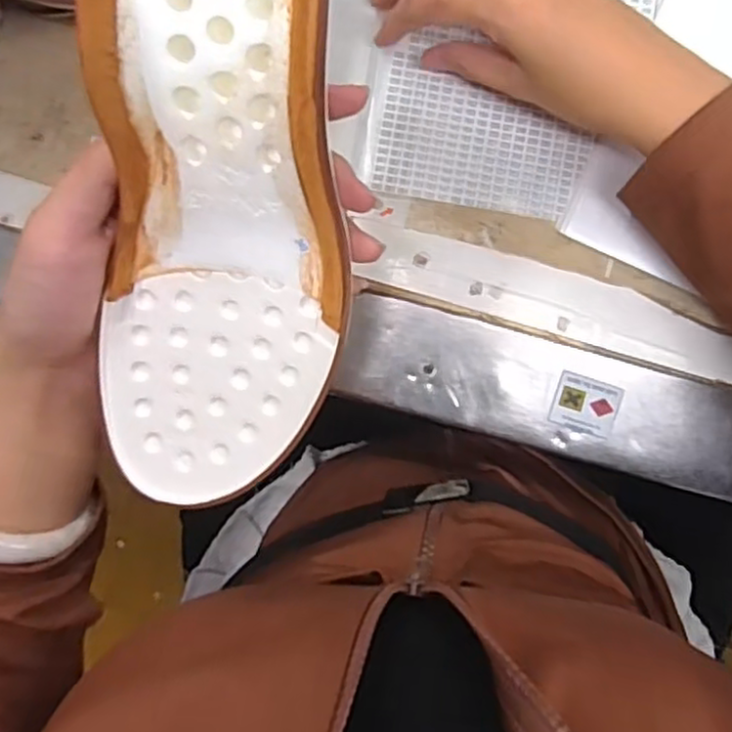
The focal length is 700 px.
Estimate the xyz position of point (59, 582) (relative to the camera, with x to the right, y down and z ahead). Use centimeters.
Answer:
(-13.5, 9.3, 35.2)

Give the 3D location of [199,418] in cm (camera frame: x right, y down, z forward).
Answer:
(-6.6, 1.9, 30.2)

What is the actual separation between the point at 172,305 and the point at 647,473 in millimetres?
284

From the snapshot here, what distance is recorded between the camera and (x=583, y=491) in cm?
45.8

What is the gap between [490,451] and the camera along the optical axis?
46.8cm

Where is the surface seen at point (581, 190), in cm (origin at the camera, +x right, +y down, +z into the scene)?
(11.8, -9.7, 36.0)

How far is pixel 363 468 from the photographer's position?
457 millimetres

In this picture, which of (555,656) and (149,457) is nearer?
(555,656)

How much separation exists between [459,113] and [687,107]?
0.418ft

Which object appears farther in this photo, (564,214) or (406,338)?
(406,338)

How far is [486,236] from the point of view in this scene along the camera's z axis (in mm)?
370

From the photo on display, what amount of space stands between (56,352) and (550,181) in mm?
250

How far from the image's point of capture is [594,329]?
37.0 cm

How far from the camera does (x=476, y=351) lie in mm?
407

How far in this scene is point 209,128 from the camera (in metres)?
0.227

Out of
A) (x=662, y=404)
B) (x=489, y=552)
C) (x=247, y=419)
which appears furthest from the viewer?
(x=662, y=404)

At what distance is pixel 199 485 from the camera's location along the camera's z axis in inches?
12.16

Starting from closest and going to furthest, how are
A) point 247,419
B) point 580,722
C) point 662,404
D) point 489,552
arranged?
point 580,722 < point 247,419 < point 489,552 < point 662,404

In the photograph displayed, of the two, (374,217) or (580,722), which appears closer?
(580,722)

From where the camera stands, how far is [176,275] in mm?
277

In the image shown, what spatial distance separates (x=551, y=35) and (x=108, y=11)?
6.99 inches

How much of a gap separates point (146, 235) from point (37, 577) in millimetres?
170

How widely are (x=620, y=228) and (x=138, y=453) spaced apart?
0.259 metres
